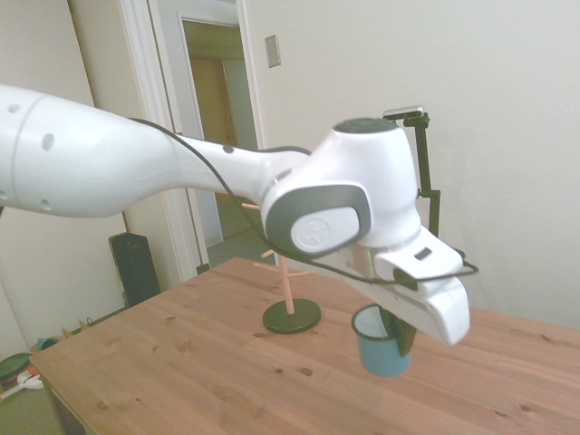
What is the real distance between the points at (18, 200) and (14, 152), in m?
0.05
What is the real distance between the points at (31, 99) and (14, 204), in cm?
9.4
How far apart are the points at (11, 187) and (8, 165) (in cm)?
2.0
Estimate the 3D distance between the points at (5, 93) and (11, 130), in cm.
4.0
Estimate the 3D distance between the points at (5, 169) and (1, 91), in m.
0.07
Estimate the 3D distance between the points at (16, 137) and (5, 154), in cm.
1.6
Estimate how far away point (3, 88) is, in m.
0.31
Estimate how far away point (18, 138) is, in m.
0.29
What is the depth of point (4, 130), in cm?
28.7
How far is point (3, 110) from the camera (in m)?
0.29
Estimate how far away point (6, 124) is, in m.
0.29
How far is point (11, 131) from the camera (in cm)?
28.9
